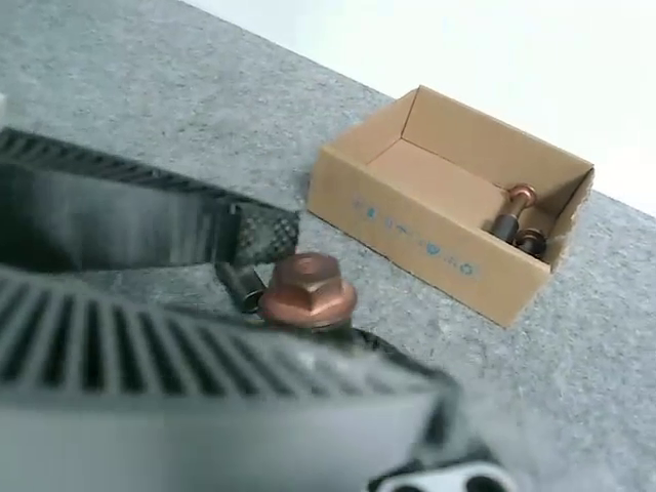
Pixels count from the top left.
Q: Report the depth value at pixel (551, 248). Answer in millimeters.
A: 293 millimeters
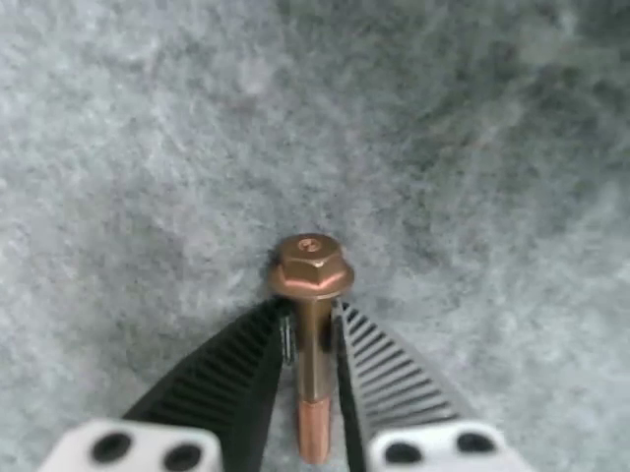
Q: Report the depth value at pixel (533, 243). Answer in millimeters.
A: 109 millimeters
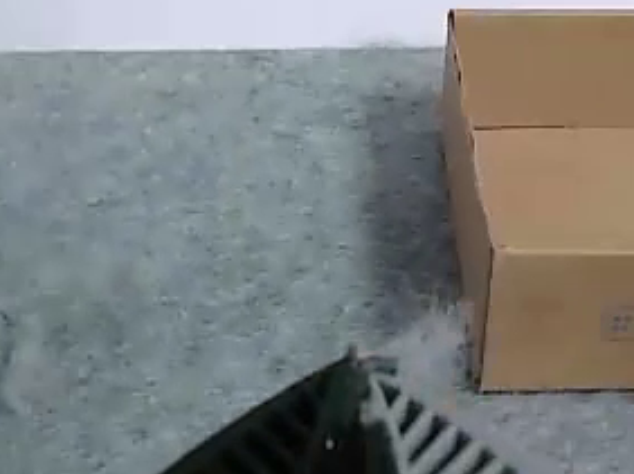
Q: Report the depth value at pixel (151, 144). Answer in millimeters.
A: 408 millimeters
